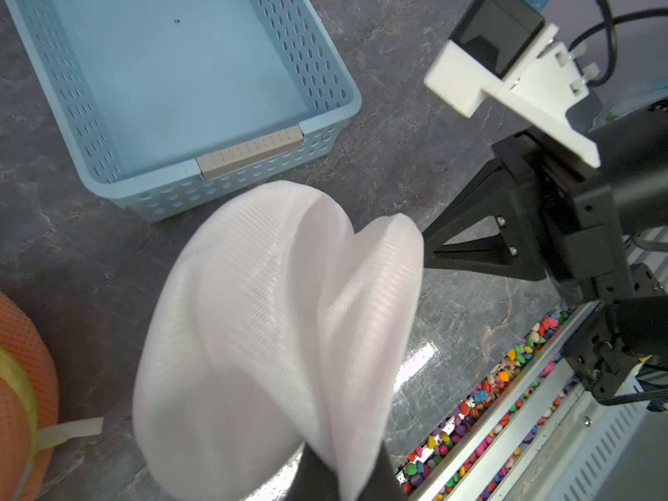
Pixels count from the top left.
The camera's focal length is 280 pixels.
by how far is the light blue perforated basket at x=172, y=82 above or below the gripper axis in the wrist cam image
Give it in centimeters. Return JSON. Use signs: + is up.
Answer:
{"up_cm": 9.9}
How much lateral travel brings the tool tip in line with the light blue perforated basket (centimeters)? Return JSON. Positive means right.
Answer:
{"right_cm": -16.7}
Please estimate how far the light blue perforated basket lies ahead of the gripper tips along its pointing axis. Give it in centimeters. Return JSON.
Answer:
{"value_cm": 26.6}
